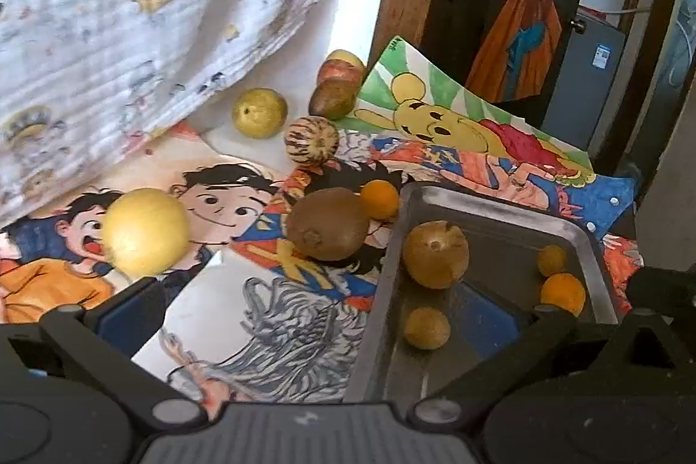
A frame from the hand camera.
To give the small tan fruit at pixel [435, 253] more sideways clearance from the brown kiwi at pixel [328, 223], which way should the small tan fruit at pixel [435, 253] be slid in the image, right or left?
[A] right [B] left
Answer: [A] right
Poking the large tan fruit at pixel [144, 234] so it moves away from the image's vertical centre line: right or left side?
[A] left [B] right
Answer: [B] right
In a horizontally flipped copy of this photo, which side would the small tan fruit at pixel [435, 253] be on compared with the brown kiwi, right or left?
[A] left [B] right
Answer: [A] left
